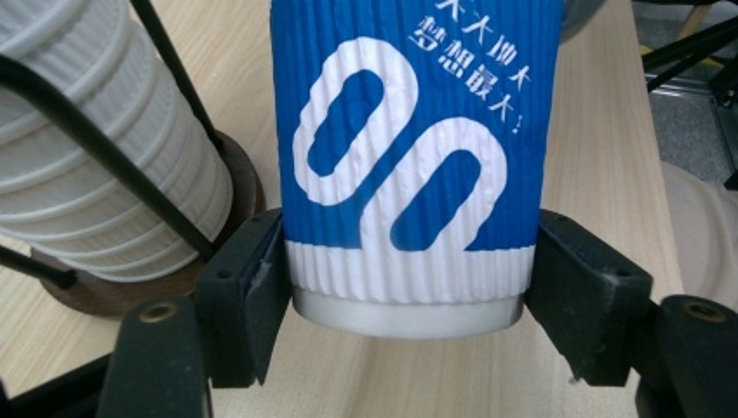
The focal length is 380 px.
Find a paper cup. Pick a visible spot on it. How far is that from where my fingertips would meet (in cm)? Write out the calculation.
Where the fingertips would meet: pixel (401, 234), depth ≈ 11.4 cm
Paper cup: pixel (413, 100), depth ≈ 5.8 cm
Ahead = object depth − fingertip depth = 5.8 − 11.4 = -5.6 cm
Right of the fingertips ≈ -0.3 cm
Down from the fingertips ≈ -2.4 cm
Straight-line distance = √(ahead² + right² + down²) = √((-5.6)² + (-0.3)² + (-2.4)²) = 6.1 cm
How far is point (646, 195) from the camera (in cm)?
20.3
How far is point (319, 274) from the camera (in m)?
0.069
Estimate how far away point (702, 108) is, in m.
1.076
